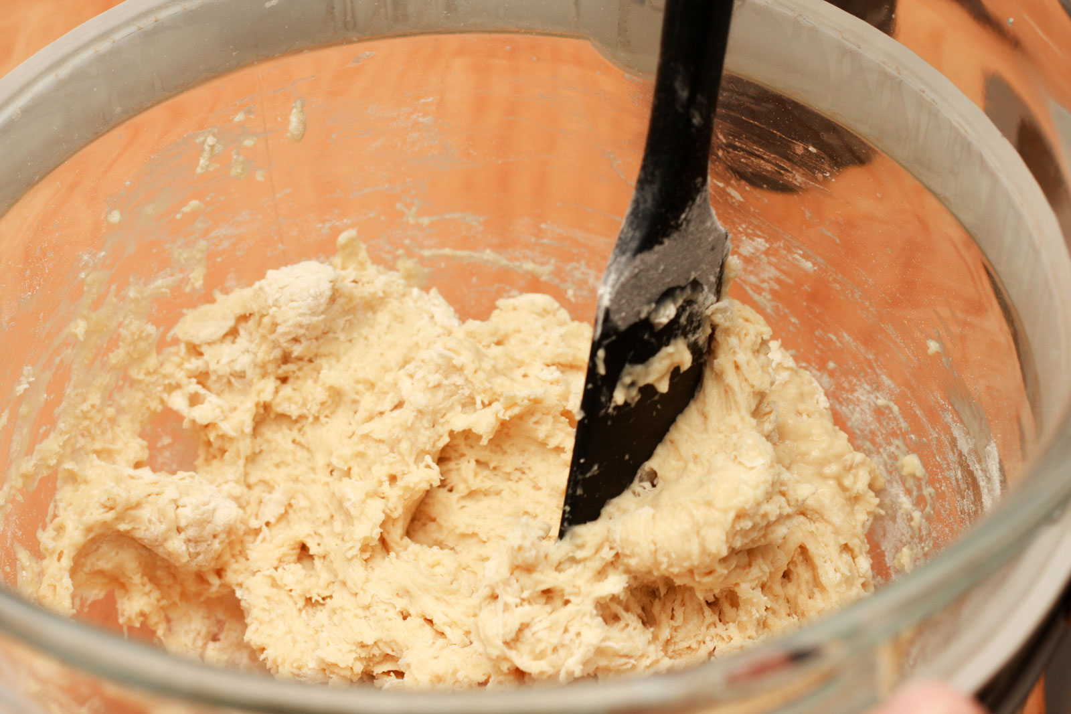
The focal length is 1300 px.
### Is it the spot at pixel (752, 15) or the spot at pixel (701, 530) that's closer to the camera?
the spot at pixel (701, 530)

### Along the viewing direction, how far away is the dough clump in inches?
around 11.7 inches

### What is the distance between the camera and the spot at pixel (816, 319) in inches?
around 12.3 inches

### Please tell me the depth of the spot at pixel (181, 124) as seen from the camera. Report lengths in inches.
around 11.9 inches

